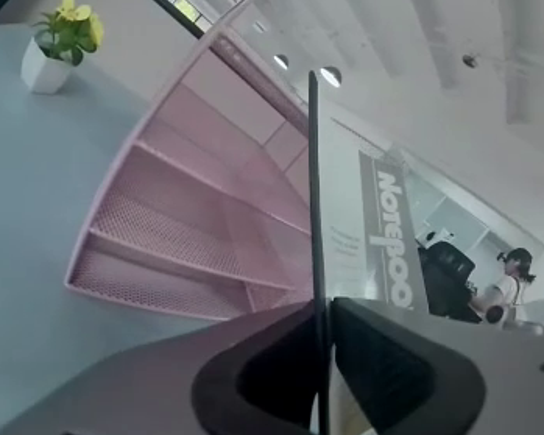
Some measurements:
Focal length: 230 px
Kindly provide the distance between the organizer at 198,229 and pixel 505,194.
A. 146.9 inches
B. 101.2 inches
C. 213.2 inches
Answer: A
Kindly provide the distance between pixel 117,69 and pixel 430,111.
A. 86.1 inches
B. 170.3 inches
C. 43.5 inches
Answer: B
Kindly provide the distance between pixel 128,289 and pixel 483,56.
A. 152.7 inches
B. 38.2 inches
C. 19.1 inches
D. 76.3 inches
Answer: A
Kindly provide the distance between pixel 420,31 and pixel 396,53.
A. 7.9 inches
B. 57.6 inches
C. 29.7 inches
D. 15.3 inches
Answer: C
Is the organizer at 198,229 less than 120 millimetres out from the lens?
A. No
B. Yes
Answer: A
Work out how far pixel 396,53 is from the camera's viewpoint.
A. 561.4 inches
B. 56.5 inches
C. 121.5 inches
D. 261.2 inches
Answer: C
